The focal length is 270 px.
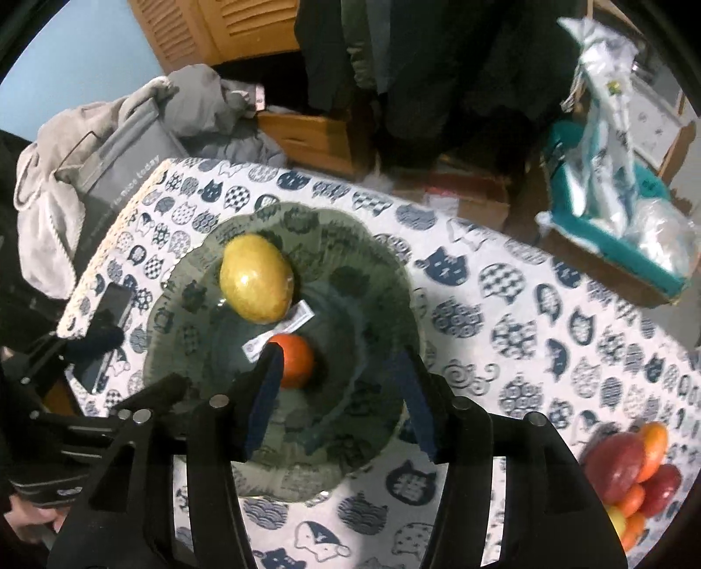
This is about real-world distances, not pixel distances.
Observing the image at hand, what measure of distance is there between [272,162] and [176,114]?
1.130ft

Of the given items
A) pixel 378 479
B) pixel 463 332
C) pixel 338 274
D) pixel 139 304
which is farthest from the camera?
pixel 139 304

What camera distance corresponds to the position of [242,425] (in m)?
0.067

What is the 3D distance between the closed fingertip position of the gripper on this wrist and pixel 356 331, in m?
0.097

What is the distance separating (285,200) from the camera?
0.284 m

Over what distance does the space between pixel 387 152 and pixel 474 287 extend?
0.589 m

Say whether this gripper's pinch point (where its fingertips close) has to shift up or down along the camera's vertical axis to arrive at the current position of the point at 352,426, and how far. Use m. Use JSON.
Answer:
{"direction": "down", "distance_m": 0.076}

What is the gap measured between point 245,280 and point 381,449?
16.8 cm

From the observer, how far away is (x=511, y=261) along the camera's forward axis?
0.655ft

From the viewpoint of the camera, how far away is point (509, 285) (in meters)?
0.193

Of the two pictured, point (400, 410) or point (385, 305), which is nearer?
point (400, 410)

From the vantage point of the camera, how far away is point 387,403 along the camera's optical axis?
19.0 centimetres

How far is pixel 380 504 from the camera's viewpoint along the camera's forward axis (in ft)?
0.485

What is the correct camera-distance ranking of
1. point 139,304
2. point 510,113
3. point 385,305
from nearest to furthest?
point 385,305 → point 139,304 → point 510,113

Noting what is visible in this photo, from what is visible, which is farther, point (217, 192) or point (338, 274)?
point (217, 192)

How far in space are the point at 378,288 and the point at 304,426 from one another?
13.4 cm

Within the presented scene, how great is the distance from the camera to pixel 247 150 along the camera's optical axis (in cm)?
69.3

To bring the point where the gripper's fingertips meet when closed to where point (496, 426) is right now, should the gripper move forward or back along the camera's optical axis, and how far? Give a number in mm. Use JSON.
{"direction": "back", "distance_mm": 64}

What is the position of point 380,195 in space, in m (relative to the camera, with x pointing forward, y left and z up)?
(0.265, -0.043, 0.090)

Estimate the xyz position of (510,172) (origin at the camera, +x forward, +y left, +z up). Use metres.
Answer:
(0.502, -0.401, 0.259)

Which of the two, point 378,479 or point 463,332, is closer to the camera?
point 378,479

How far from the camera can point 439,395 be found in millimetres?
78

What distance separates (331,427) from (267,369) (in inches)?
5.22

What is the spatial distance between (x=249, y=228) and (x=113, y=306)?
9.37 inches

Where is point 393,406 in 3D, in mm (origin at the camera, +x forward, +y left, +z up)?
(187, -42, -94)

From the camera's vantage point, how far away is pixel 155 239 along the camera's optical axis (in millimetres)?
323

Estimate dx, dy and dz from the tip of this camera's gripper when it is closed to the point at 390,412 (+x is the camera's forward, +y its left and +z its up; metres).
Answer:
(0.056, -0.038, -0.062)
